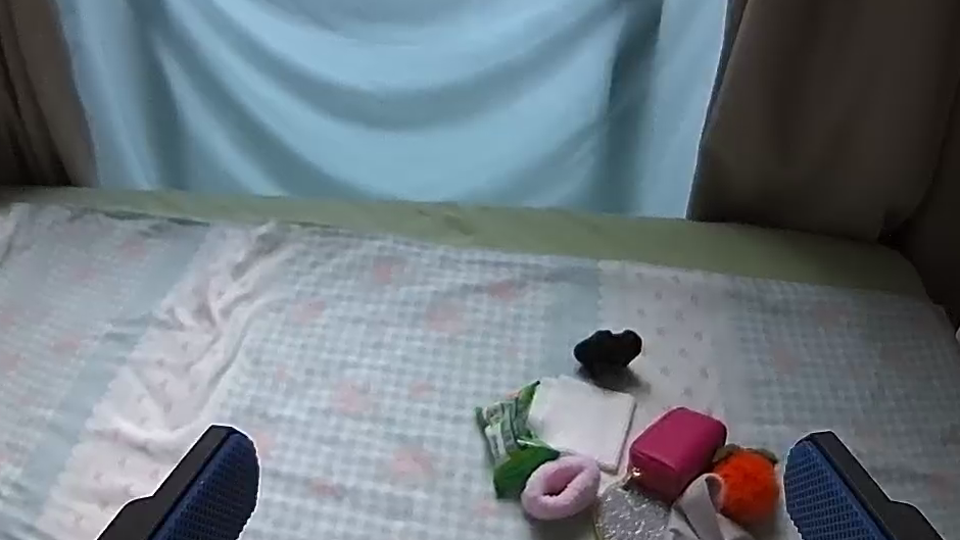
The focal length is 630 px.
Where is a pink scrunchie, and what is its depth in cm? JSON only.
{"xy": [561, 486], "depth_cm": 57.2}
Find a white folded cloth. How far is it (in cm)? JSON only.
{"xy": [583, 420], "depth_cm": 67.0}
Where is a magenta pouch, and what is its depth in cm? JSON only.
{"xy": [678, 440], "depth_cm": 60.3}
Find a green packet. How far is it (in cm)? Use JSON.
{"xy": [512, 443], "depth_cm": 59.8}
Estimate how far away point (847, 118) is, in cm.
82.5
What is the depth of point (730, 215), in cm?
99.3
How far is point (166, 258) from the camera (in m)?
0.832
